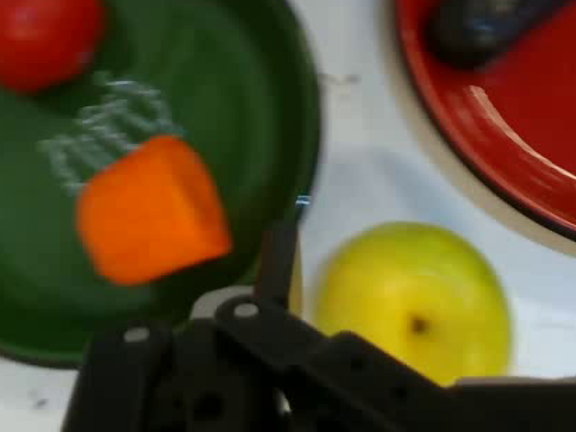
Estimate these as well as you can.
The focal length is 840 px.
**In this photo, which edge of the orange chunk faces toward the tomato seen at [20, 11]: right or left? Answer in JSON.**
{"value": "left"}

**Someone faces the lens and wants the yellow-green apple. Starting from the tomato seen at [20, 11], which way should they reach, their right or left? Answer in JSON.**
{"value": "left"}

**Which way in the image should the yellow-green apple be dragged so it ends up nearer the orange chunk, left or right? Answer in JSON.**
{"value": "left"}

